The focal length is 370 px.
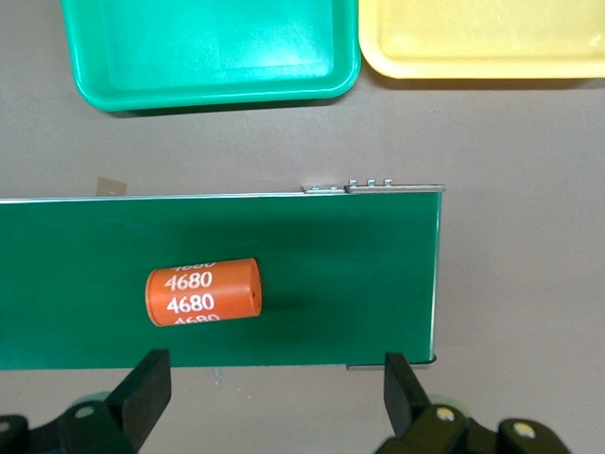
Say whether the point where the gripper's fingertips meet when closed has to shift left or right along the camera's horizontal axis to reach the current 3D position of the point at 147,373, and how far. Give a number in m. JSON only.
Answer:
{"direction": "left", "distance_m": 0.045}

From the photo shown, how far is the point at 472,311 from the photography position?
15.09 inches

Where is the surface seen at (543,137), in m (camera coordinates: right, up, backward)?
(0.230, 0.088, -0.349)

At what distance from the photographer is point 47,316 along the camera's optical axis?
311mm

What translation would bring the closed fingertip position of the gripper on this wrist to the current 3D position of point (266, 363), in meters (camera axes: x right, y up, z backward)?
(-0.023, -0.058, -0.153)

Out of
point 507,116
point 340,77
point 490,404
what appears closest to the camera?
point 340,77

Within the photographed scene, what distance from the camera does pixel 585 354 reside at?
39.1cm

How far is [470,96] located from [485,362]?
0.28 meters

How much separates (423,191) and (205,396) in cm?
31.8

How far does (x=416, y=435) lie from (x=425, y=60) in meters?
0.32

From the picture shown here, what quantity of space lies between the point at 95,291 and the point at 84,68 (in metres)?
0.20

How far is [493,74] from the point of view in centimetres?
31.5

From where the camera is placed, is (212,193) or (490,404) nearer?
(212,193)

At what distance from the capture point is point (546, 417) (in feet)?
1.33

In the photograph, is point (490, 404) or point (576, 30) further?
point (490, 404)

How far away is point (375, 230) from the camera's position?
0.30 meters

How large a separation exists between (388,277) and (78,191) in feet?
1.02

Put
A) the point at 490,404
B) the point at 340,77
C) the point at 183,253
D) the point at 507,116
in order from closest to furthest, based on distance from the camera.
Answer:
the point at 183,253, the point at 340,77, the point at 507,116, the point at 490,404

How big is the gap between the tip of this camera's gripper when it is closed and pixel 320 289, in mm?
146

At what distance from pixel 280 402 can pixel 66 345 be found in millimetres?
221

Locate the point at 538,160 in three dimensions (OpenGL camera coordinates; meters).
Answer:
(0.228, 0.067, -0.354)

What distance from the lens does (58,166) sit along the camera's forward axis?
358 mm

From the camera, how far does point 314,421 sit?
1.339ft

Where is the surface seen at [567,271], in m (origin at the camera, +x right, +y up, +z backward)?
(0.271, -0.045, -0.374)

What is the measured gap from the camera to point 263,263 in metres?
0.30

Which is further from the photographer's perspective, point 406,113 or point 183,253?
point 406,113

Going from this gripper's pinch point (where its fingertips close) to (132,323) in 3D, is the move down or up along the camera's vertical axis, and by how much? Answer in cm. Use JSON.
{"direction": "down", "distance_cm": 2.2}
